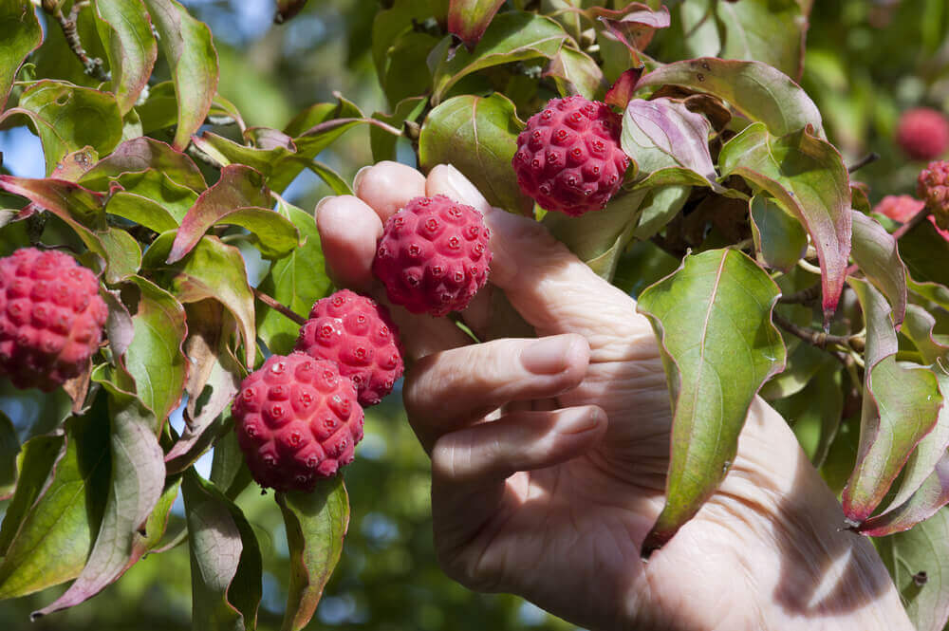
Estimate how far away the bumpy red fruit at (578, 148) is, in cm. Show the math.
Opposite edges: (573, 95), (573, 216)
Actual size ≈ 2.6 cm
Size in the image = 216 − 95 = 121 px
Focal length ≈ 1910 px
Distance = focal length × actual size ÷ size in the image = 1910 × 2.6 ÷ 121 = 41.0 cm
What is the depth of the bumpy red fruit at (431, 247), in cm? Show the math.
Opposite edges: (432, 196), (432, 315)
Actual size ≈ 2.6 cm
Size in the image = 315 − 196 = 119 px
Distance = focal length × actual size ÷ size in the image = 1910 × 2.6 ÷ 119 = 41.7 cm
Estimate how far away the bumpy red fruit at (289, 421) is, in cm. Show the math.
Opposite edges: (297, 351), (297, 489)
Actual size ≈ 2.9 cm
Size in the image = 489 − 351 = 138 px
Distance = focal length × actual size ÷ size in the image = 1910 × 2.9 ÷ 138 = 40.1 cm
